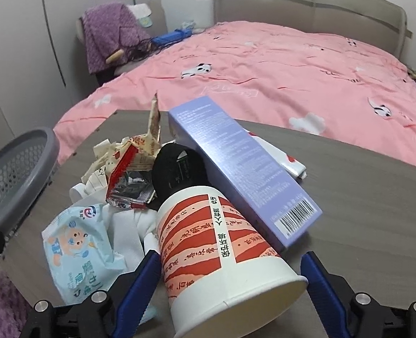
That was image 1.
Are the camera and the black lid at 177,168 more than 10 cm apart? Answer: yes
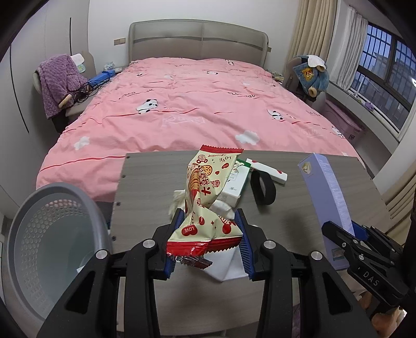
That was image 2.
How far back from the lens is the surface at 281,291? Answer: about 4.6 cm
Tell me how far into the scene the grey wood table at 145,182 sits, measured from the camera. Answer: about 26.0 cm
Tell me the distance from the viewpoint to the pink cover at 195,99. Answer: about 64.1 cm
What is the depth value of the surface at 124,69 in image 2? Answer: about 141.7 cm
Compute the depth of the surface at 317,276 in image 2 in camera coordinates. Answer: about 4.9 cm
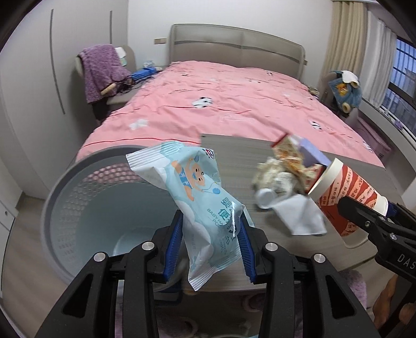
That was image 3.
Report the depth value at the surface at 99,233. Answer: about 29.7 cm
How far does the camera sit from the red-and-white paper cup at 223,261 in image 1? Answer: about 8.4 cm
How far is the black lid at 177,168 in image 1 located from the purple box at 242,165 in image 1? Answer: about 4.8 cm
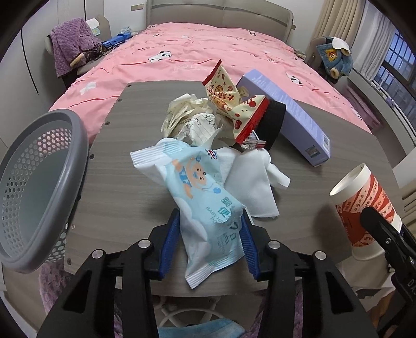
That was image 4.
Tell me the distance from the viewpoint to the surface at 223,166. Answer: about 13.6 cm
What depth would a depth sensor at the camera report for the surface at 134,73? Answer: about 39.2 cm
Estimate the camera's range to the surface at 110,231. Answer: about 12.3 cm
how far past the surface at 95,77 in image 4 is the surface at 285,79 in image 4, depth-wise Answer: about 10.1 cm
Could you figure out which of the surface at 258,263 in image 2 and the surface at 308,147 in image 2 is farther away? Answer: the surface at 308,147 in image 2
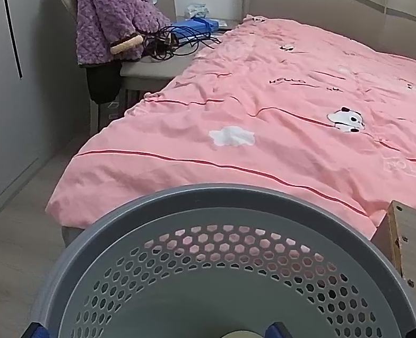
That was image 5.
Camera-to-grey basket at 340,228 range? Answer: about 25.0 cm
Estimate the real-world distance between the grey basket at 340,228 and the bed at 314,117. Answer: about 45.9 cm
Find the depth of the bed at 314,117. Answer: about 66.6 cm
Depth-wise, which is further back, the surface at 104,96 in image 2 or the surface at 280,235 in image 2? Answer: the surface at 104,96 in image 2
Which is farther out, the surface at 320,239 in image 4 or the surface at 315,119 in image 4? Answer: the surface at 315,119 in image 4
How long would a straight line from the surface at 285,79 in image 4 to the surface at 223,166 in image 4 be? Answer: about 58.4 cm
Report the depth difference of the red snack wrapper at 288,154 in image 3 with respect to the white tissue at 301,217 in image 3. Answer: about 6.3 cm
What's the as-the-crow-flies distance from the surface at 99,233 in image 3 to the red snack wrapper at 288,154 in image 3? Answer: about 43.7 cm
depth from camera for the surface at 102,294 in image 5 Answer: about 22.7 cm
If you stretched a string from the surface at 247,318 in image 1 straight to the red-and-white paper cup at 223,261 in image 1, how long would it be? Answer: about 3.1 cm
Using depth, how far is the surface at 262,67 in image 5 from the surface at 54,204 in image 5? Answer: about 72.5 cm
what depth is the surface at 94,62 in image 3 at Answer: about 76.3 cm
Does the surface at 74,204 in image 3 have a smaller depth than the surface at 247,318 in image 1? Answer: no
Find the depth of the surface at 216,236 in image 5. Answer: about 29.0 cm
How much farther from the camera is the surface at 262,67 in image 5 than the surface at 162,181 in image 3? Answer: 87.9 cm
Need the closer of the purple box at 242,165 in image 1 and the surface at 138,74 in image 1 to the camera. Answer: the purple box at 242,165 in image 1
